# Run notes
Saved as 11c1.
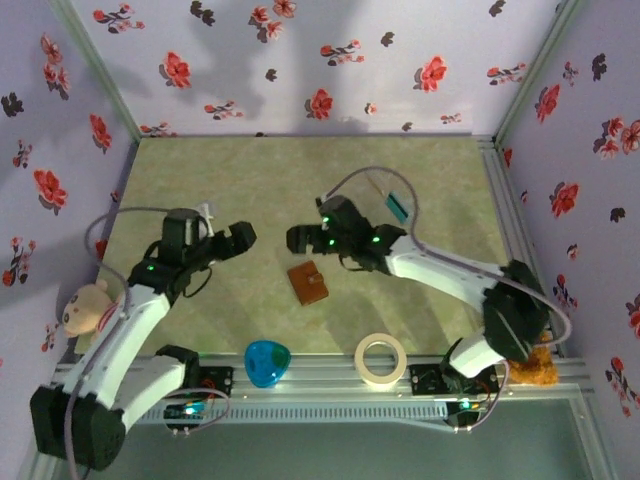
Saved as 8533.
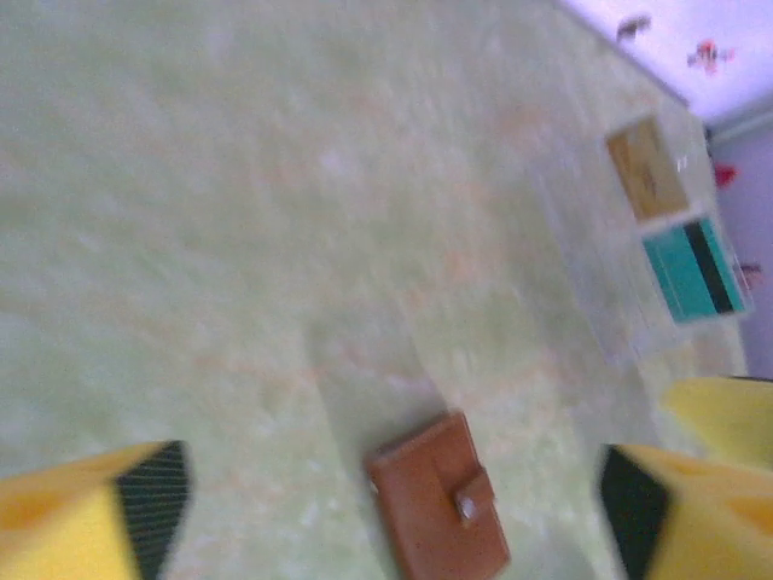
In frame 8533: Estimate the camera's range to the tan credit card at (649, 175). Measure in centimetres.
41.7
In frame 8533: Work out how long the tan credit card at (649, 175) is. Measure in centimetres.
8.7
